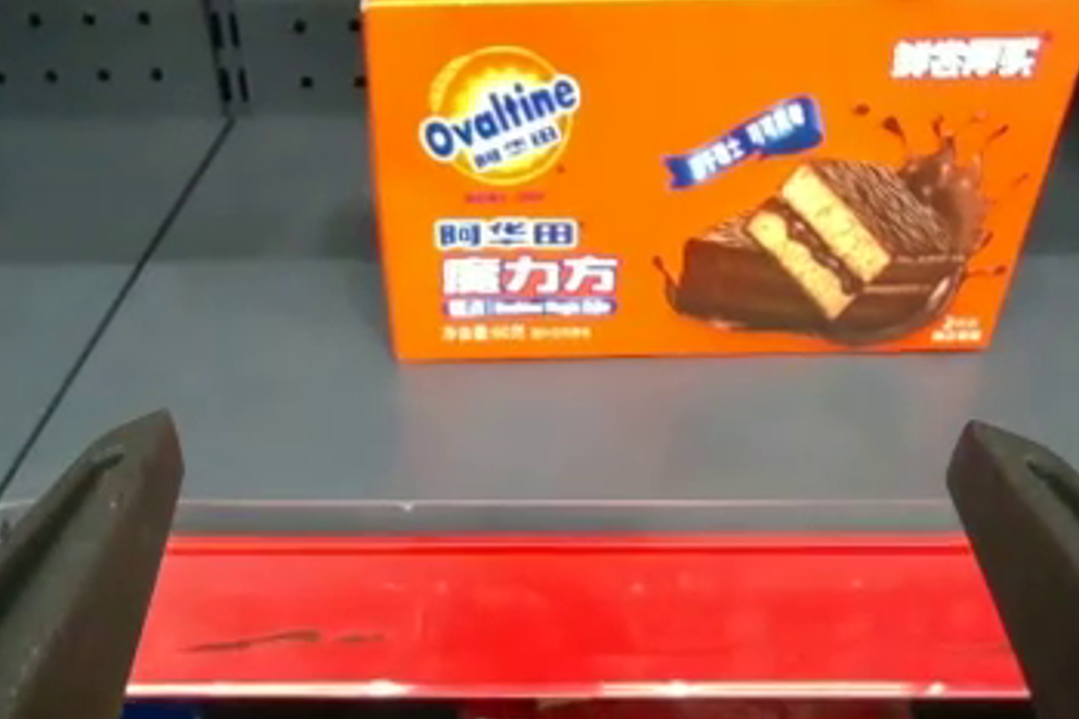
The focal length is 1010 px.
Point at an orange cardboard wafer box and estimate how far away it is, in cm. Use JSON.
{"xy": [713, 152], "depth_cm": 27.0}
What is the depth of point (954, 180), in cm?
27.8
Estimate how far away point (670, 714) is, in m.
0.58
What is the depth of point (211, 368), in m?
0.31
